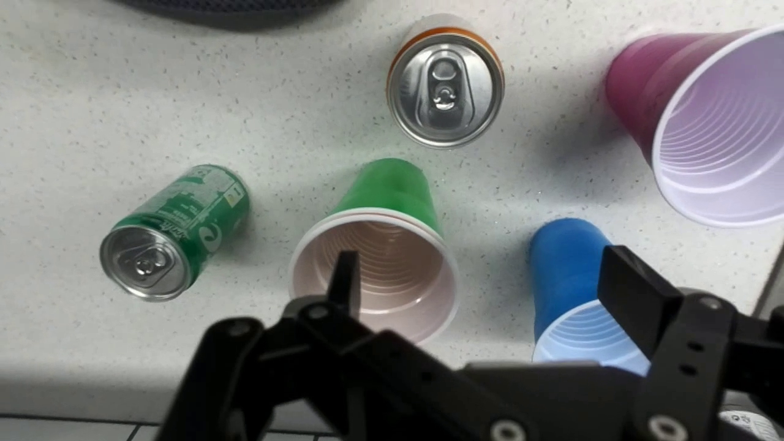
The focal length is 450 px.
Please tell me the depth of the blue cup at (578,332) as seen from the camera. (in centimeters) Approximately 29 centimeters.
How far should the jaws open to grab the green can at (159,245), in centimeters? Approximately 5 centimeters.
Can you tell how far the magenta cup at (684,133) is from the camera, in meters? Approximately 0.29 meters.
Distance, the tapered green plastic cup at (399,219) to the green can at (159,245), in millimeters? Approximately 152 millimeters.
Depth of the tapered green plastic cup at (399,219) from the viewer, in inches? Approximately 9 inches.
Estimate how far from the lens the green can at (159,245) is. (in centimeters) Approximately 27 centimeters.
